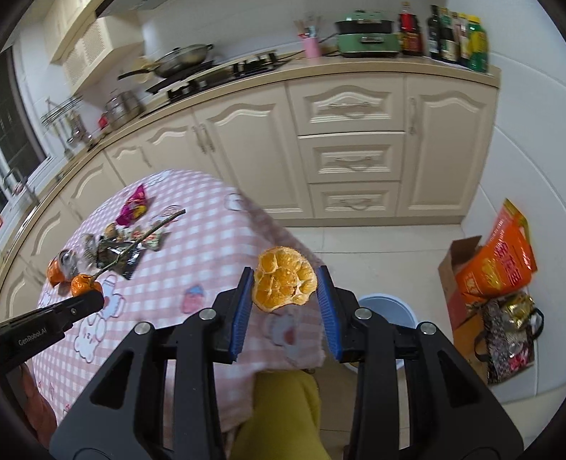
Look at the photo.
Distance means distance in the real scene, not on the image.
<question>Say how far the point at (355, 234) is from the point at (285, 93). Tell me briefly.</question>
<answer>They're about 72.5 cm apart.</answer>
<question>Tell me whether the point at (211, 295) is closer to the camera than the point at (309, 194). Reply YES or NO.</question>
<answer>YES</answer>
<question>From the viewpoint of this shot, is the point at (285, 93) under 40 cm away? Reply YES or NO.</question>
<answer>NO</answer>
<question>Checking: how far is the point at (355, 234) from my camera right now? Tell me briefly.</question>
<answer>The point at (355, 234) sits about 105.9 cm away.</answer>
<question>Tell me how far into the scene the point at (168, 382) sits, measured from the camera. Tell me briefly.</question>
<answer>The depth is 13.5 cm.</answer>
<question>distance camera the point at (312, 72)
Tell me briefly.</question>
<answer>I'd estimate 56.8 cm.</answer>
